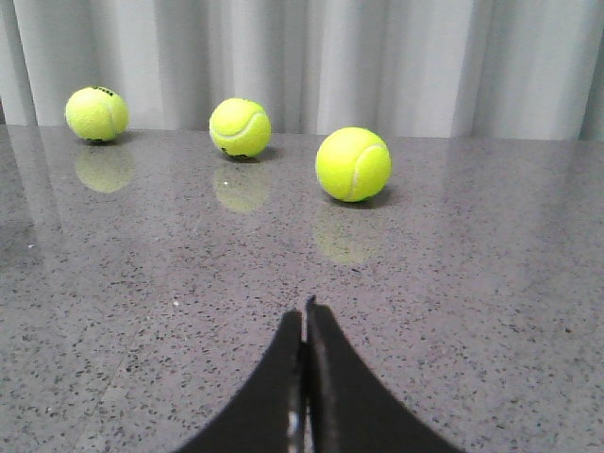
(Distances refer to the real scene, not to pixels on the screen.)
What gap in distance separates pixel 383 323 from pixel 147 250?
174mm

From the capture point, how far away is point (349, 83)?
60.6cm

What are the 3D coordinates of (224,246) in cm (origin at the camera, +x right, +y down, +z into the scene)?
(-5.5, 2.3, 34.2)

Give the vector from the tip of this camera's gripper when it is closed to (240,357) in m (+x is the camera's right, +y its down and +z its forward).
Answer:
(-0.033, 0.039, 0.118)

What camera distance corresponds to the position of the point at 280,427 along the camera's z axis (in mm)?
67

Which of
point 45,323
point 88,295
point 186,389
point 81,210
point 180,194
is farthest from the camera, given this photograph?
point 180,194

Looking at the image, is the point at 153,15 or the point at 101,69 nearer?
the point at 153,15

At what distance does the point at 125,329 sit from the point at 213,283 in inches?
2.44

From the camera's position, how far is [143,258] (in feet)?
1.059

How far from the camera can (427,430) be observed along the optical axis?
66mm

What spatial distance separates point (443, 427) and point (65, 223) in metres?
0.312

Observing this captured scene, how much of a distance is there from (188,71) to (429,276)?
17.79 inches

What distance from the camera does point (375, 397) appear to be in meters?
0.075

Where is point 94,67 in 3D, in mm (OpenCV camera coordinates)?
(-271, -197, 623)

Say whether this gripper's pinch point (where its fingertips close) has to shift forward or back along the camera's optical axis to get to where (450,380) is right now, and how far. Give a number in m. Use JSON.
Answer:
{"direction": "forward", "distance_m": 0.108}

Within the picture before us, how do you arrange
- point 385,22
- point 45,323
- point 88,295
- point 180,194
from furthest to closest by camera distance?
1. point 385,22
2. point 180,194
3. point 88,295
4. point 45,323

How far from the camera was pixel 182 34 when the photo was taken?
0.599 meters

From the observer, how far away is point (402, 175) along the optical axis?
0.503 metres

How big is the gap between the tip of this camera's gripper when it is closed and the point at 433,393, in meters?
0.126

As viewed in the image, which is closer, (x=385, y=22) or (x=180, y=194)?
(x=180, y=194)

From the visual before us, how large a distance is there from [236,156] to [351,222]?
0.194 meters

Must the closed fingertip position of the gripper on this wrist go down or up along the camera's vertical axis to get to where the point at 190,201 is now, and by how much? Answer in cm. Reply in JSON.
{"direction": "up", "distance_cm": 4.5}

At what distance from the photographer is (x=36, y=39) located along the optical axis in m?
0.585

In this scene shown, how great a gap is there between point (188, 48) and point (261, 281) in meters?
0.423

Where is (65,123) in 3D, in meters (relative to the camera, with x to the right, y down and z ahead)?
(-0.320, -0.127, 0.642)

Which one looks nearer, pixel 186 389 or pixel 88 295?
pixel 186 389

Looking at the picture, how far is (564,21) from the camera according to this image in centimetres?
57.1
